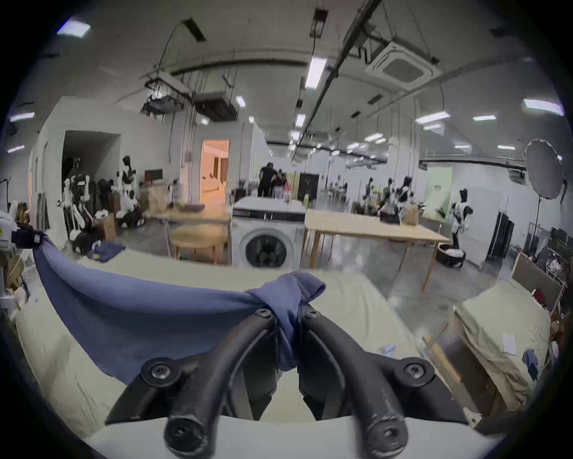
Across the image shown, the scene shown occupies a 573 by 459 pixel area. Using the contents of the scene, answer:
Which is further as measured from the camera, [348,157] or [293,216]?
[348,157]

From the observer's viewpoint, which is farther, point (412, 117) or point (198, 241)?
point (412, 117)

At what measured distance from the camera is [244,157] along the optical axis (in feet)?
18.375

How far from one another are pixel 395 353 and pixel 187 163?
6.796m

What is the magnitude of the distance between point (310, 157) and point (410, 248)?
227.10 inches

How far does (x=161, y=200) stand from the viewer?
51.95 inches

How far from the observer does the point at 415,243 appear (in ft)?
11.407

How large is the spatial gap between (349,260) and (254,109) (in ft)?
26.765

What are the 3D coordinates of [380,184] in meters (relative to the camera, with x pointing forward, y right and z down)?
(5.962, 3.740, -1.802)

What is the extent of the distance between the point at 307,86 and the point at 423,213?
4237mm

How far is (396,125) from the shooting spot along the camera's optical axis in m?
4.658

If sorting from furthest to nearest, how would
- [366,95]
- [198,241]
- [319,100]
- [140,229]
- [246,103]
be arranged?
[246,103] → [366,95] → [319,100] → [140,229] → [198,241]

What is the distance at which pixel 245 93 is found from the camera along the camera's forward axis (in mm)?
5913

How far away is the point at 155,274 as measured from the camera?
0.732 metres

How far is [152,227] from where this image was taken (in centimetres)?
287.2

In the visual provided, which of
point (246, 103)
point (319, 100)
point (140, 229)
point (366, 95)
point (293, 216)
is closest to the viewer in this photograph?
point (293, 216)

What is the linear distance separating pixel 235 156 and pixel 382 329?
6264 mm

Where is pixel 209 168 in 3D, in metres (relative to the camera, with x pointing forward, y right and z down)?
(5.874, -2.970, -2.373)

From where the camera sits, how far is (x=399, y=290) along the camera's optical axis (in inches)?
65.76

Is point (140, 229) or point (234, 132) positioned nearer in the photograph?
point (140, 229)

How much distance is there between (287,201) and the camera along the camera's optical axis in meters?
1.586

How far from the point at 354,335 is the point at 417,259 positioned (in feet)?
9.800

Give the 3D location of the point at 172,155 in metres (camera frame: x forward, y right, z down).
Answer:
(4.641, -3.970, -2.578)
